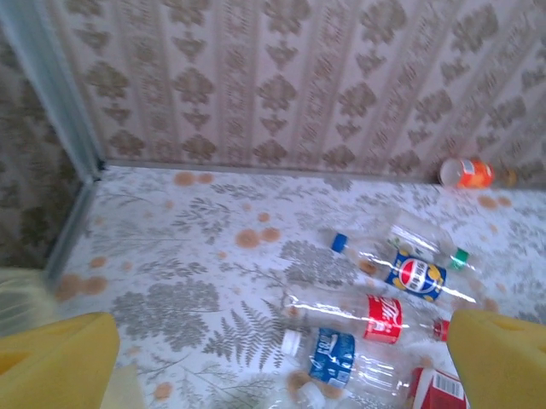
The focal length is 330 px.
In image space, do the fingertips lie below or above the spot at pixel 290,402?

above

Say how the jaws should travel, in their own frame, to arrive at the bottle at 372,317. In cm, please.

right 12.5, then down 25.3, then forward 26.0

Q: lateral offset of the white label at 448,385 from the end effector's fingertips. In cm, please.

right 20.1

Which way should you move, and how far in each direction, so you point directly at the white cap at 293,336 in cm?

right 1.9, then down 26.7

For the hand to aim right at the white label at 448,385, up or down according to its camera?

down

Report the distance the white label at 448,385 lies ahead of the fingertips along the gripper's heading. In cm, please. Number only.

18.7

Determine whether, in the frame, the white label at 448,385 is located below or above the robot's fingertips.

below

